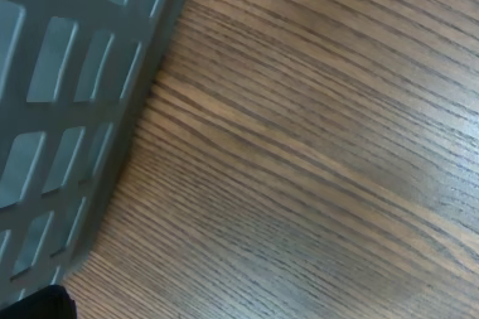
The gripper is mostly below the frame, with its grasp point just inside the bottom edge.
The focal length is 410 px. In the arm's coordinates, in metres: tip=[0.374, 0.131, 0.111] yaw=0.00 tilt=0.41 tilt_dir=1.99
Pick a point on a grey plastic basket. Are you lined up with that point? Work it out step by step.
Grey plastic basket: at (30, 18)
Where the gripper would land: (330, 212)
Gap right in the picture: about -0.072 m
Gap up in the picture: about 0.071 m
Picture right, in the arm's axes = (cos(yaw), sin(yaw)) = (cos(0.00), sin(0.00)) = (1.000, 0.000)
Picture up, in the arm's axes = (-sin(yaw), cos(yaw)) = (0.000, 1.000)
Move = gap right * picture right + gap up * picture up = -0.072 * (1.000, 0.000) + 0.071 * (0.000, 1.000) = (-0.072, 0.071) m
Goal = tip + move = (0.374, 0.131) + (-0.072, 0.071) = (0.302, 0.202) m
Distance to move = sqrt((-0.072)^2 + 0.071^2) = 0.101 m
Lined up (within 0.02 m)? 0.101 >= 0.02, so no
